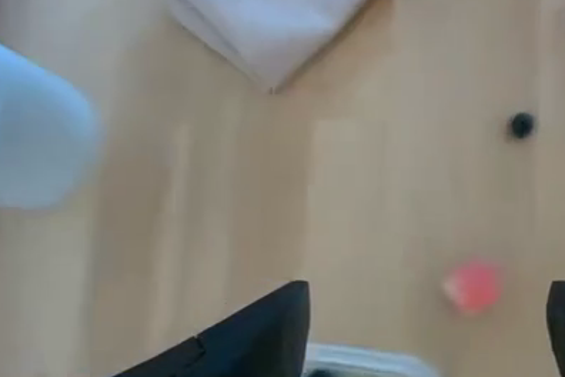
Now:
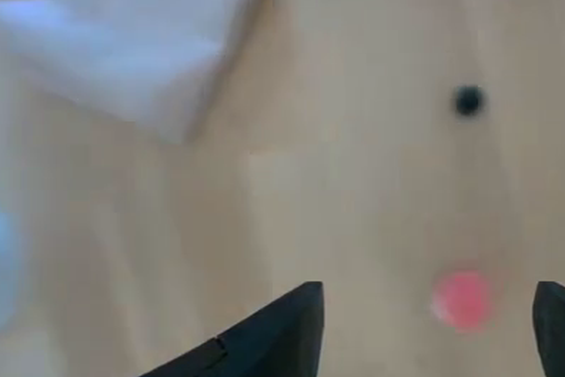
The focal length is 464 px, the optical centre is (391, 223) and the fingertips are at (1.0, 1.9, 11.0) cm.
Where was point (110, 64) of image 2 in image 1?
[241, 12]
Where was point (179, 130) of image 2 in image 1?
[274, 83]
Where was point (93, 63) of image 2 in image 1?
[229, 7]
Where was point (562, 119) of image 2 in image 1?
out of view
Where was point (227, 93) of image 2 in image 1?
[321, 66]
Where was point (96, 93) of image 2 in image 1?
[217, 34]
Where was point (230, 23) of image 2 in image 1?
[344, 10]
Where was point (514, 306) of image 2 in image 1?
[520, 303]
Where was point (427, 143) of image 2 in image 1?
[477, 152]
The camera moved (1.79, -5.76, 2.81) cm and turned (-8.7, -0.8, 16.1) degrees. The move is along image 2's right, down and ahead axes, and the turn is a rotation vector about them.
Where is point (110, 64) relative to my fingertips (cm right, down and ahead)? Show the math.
Same point in image 1: (241, 12)
Lens distortion: small
Corrected for the turn = (241, 12) rotated by (8.7, 0.8, -16.1) degrees = (170, -23)
Disparity in y = -23 - 64 = -87 px
Pixels from centre = -23 - 223 = -246 px
Depth = (focal length · move down - pixels from centre · move ahead) / disparity = (464 · (-5.76) - (-246) · 2.81) / (-87) = (-2672.64 - (-691.26)) / (-87) = -1981.38 / (-87) = 22.8 cm
Right of the camera ≈ -14.0 cm
Down from the camera ≈ -7.9 cm
Offset = (right, down, depth) - fingertips = (-14.0, -7.9, 22.8) - (1.0, 1.9, 11.0) = (-15.0, -9.8, 11.8) cm
Between the fingers? no
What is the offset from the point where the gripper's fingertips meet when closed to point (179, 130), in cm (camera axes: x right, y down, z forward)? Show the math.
Same point in image 1: (274, 83)
Lens distortion: small
Corrected for the turn = (274, 83) rotated by (8.7, 0.8, -16.1) degrees = (229, 44)
Disparity in y = 44 - 130 = -86 px
Pixels from centre = 44 - 223 = -179 px
Depth = (focal length · move down - pixels from centre · move ahead) / disparity = (464 · (-5.76) - (-179) · 2.81) / (-86) = (-2672.64 - (-502.99)) / (-86) = -2169.65 / (-86) = 25.2 cm
Right of the camera = (x - centre x) · depth / focal length = (179 - 391) · 25.2 / 464 = -11.5 cm
Down from the camera = (y - centre y) · depth / focal length = (130 - 223) · 25.2 / 464 = -5.1 cm
Offset = (right, down, depth) - fingertips = (-11.5, -5.1, 25.2) - (1.0, 1.9, 11.0) = (-12.5, -7.0, 14.2) cm
Between the fingers? no
